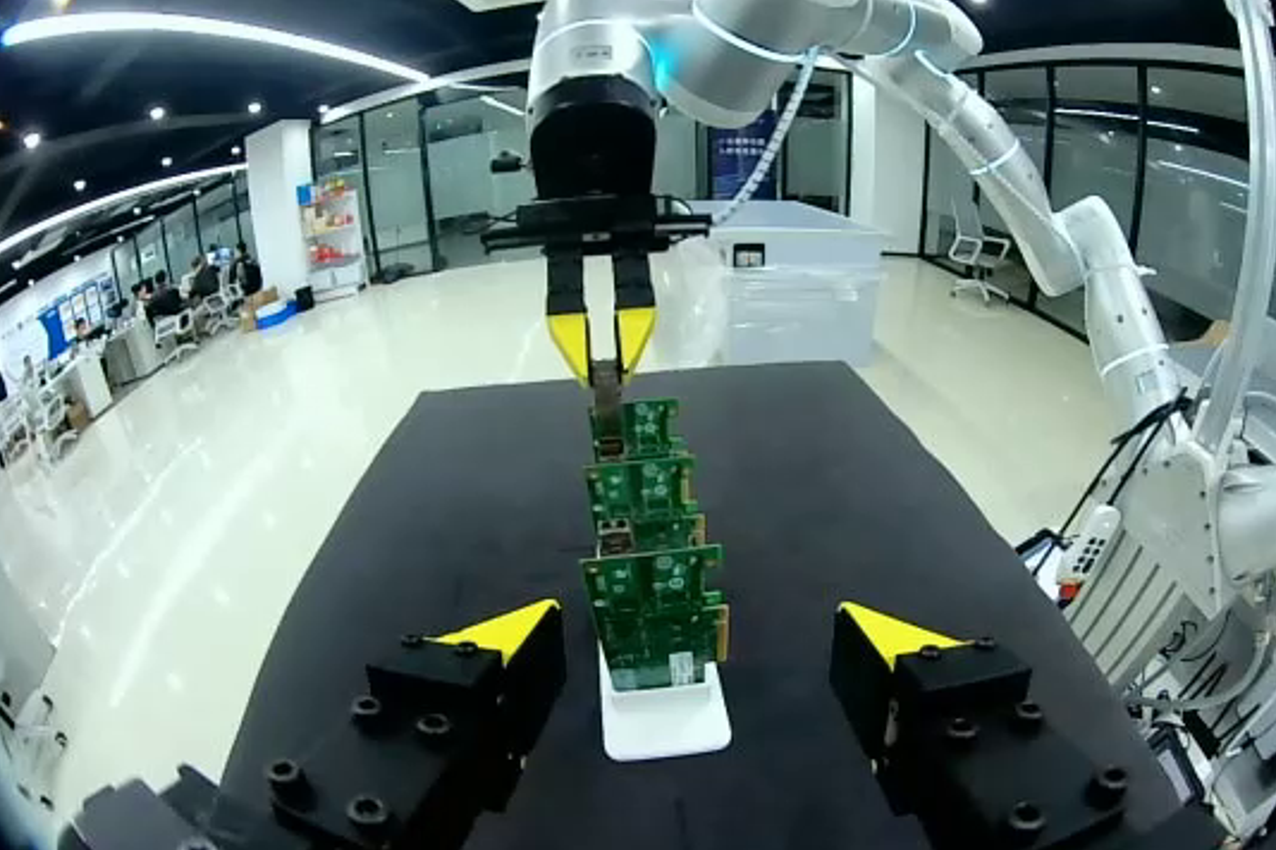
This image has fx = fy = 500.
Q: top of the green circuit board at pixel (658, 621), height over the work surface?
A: 14.1 cm.
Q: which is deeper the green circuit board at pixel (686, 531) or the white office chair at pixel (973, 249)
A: The white office chair.
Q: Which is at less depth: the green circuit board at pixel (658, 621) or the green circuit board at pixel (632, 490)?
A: The green circuit board at pixel (658, 621).
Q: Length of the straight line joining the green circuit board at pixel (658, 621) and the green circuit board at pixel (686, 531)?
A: 7.7 cm.
